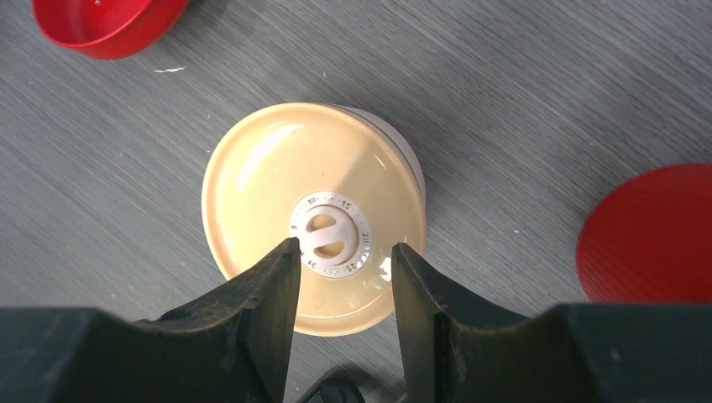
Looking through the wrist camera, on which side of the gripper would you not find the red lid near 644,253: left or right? Left
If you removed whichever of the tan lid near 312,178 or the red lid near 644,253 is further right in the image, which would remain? The tan lid
